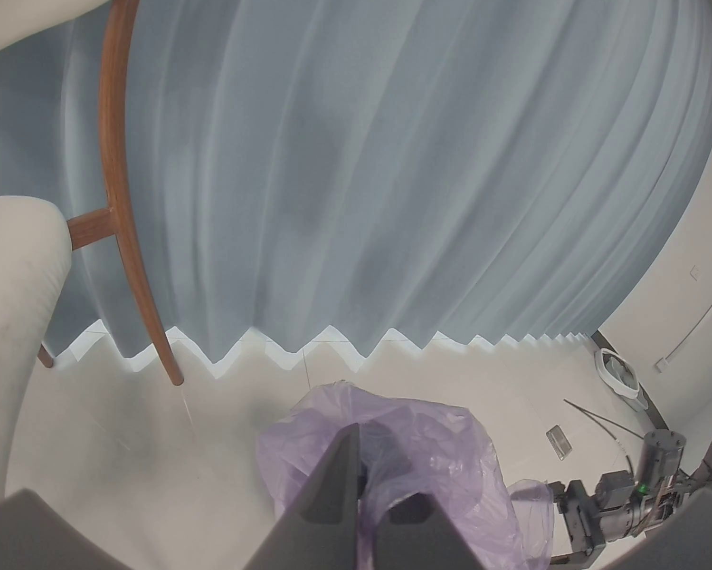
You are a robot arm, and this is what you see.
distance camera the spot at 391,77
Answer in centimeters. 26.6 cm
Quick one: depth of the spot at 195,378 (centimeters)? 46.4 cm
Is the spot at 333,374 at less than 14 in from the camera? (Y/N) N
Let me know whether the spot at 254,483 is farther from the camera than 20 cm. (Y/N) Y
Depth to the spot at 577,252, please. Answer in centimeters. 67.4 cm
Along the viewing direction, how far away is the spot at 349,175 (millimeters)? 335 mm
